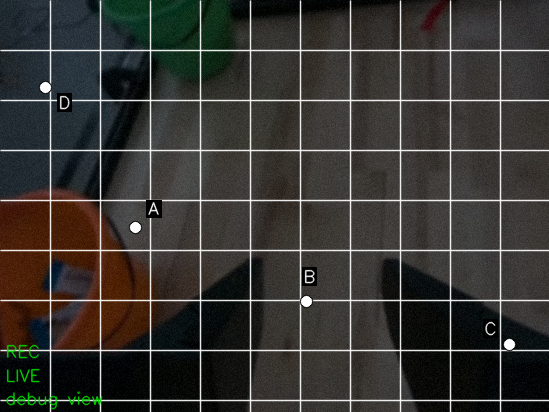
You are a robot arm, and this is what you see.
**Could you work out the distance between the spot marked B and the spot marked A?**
Roughly 0.235 m.

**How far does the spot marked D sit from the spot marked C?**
~2.562 m

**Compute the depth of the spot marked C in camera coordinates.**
Its depth is about 0.058 m.

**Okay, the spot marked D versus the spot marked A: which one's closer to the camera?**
The spot marked A is closer to the camera.

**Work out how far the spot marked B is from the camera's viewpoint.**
That's 0.367 m.

